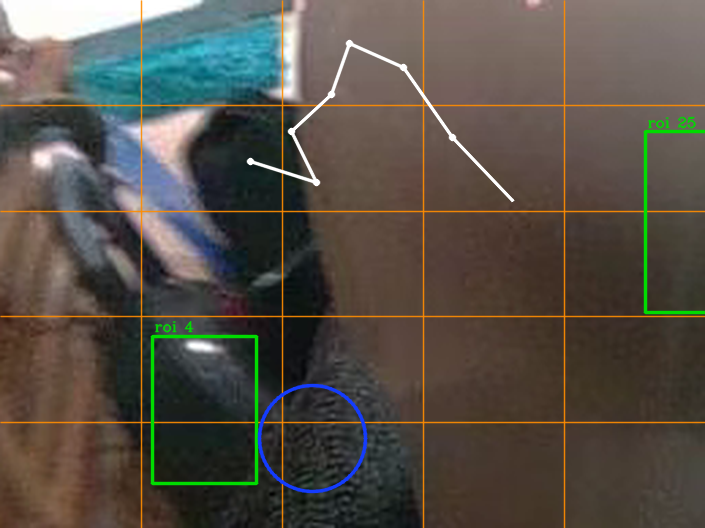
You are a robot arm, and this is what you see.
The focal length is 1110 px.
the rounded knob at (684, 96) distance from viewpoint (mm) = 43
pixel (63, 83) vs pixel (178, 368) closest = pixel (178, 368)
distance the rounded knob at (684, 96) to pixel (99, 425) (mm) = 1134
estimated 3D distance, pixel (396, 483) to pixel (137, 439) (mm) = 1036
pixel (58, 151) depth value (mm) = 1123
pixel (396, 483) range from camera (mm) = 64
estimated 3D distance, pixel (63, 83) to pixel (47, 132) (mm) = 152
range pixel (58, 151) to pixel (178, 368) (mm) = 254
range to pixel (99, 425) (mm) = 1134
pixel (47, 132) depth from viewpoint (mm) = 1107
